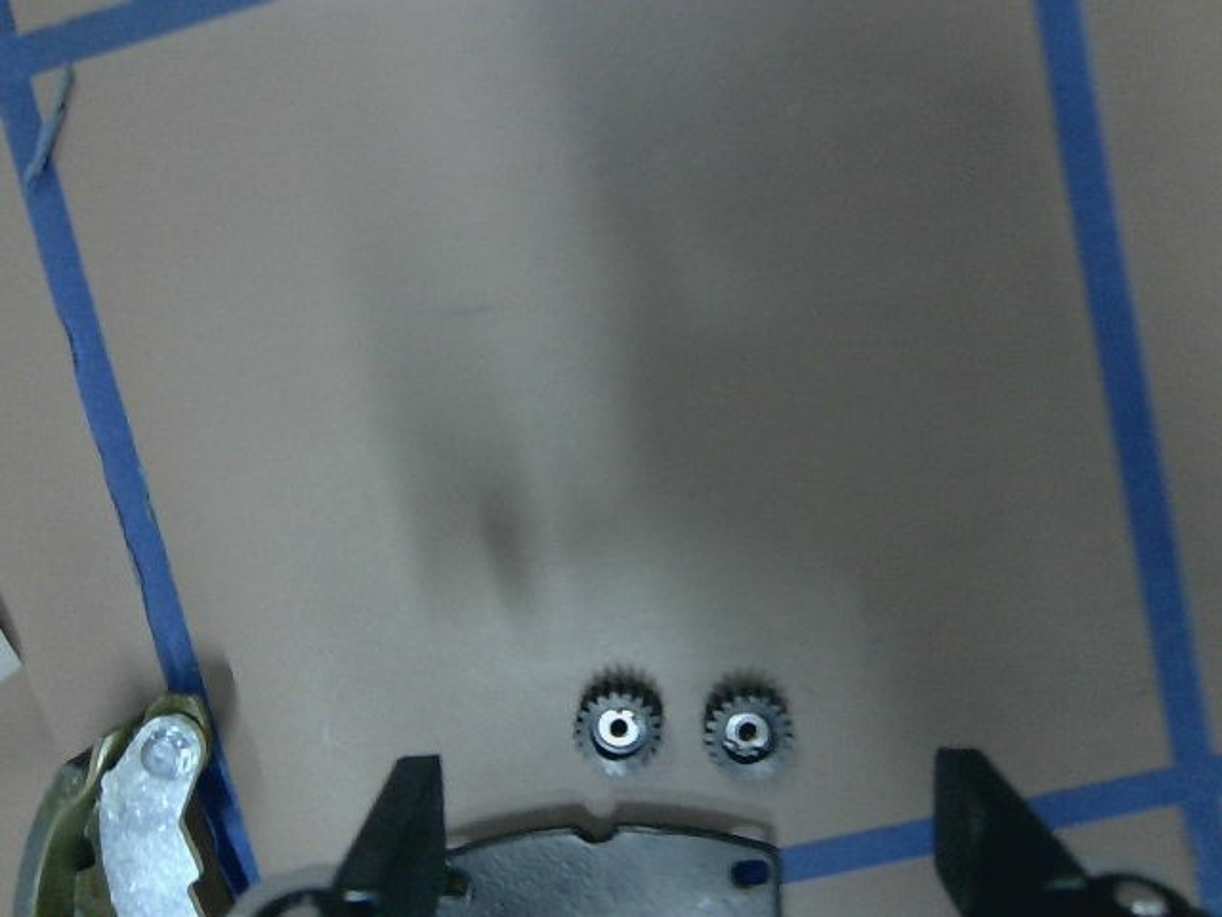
the gear at (617, 730) est. width: 2.2 cm.
camera depth of the gear at (617, 730): 22.3 cm.
